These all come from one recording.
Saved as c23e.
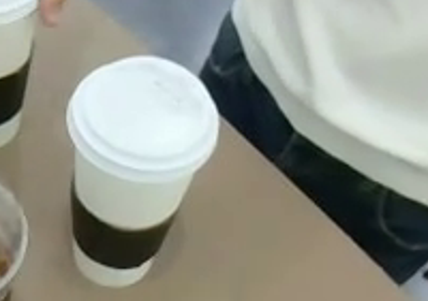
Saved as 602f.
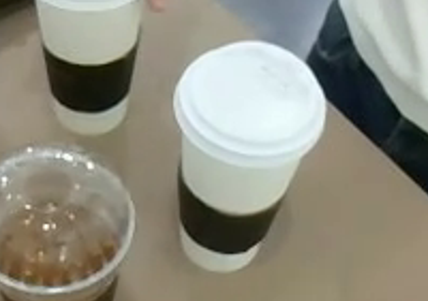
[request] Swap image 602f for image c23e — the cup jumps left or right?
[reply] left
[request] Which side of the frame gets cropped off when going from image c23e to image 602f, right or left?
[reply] right
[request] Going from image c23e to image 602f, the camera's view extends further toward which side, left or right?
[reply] left
